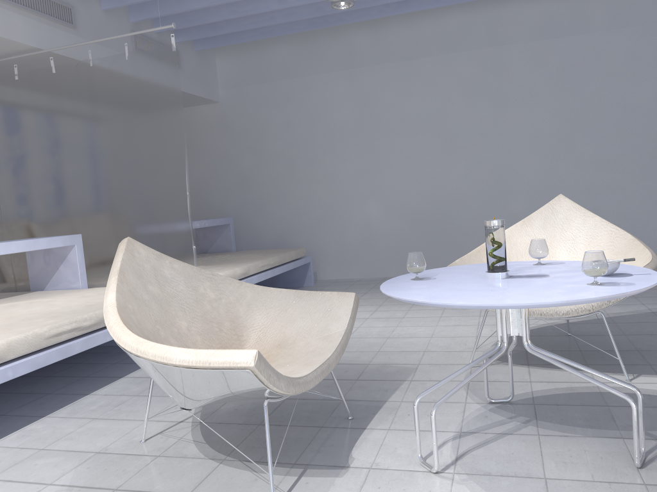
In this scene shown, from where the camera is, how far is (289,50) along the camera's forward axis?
5.92m

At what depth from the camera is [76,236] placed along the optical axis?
3.70m

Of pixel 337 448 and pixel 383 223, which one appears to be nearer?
pixel 337 448

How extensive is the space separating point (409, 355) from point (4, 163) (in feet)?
9.95

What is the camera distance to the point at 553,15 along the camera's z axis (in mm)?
5168

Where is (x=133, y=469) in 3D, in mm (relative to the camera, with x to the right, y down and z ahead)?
(-642, 737, 1876)

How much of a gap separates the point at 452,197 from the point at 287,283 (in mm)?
1840

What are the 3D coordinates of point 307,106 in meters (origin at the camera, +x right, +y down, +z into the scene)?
(-0.22, -1.46, 5.92)

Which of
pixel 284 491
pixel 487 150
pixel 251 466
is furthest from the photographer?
pixel 487 150

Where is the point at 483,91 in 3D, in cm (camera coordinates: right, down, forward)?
(147, -147, 541)

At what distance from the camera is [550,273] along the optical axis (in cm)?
182

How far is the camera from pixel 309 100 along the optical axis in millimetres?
5910

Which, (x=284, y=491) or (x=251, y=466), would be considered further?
(x=251, y=466)

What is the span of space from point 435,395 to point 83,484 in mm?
1327

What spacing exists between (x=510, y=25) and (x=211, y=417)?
181 inches

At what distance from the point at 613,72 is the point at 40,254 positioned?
193 inches

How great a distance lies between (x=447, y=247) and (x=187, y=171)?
2.98m

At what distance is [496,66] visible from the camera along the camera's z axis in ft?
17.6

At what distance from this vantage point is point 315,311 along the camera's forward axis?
217 centimetres

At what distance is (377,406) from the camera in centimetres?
225

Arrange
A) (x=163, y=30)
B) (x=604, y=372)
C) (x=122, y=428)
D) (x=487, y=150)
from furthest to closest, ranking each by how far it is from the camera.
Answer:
(x=487, y=150) → (x=163, y=30) → (x=604, y=372) → (x=122, y=428)

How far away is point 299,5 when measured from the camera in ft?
15.4
